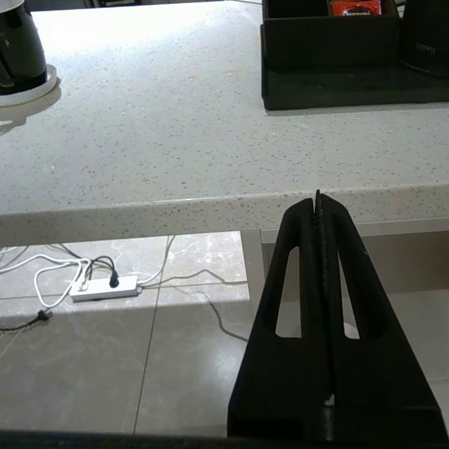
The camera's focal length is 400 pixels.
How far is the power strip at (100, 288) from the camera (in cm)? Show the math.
Physical size ≈ 22.3 cm
Edges: (69, 292), (138, 285)
Size in pixels = sqrt((138 - 69)^2 + (292 - 285)^2) = 69 px
Distance from the camera = focal length * physical size / size in pixels = 400 * 22.3 / 69 = 129.3 cm
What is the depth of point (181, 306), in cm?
123.0
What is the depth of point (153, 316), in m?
1.211
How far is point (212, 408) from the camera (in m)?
1.024
